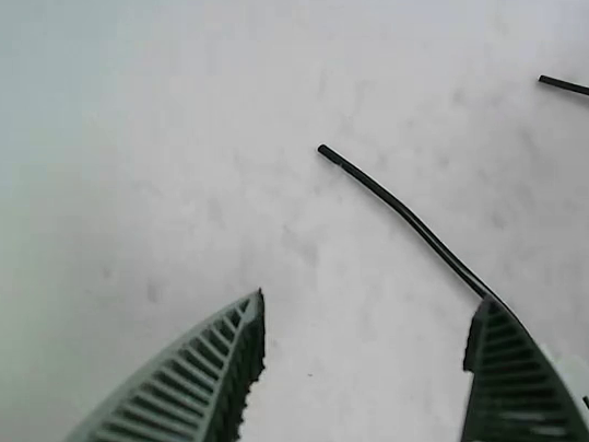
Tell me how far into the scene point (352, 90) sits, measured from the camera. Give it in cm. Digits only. 25.6
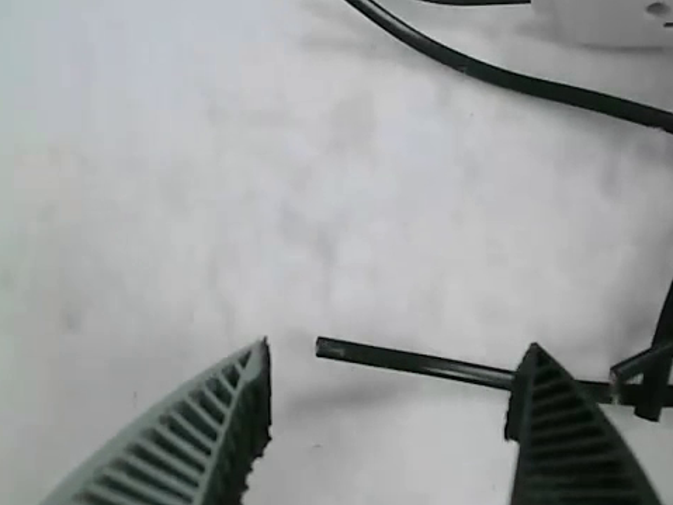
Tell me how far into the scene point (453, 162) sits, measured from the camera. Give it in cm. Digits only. 18.1
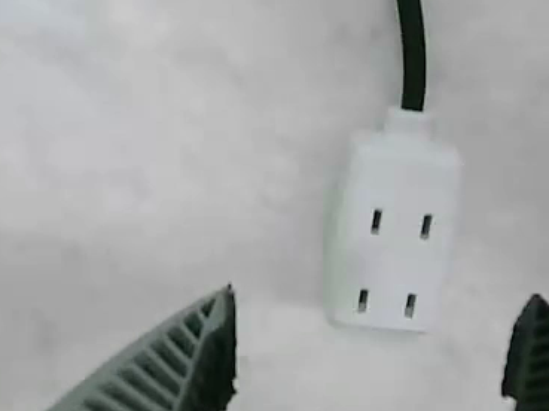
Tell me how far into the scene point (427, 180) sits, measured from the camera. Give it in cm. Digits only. 17.6
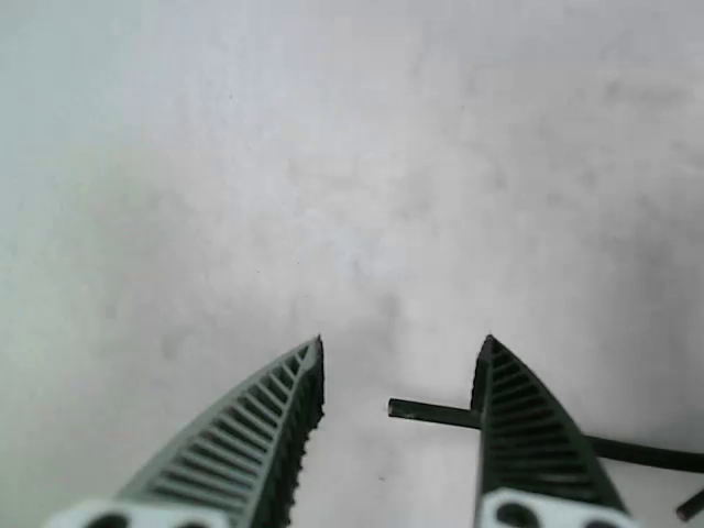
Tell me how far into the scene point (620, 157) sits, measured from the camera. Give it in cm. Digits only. 16.2
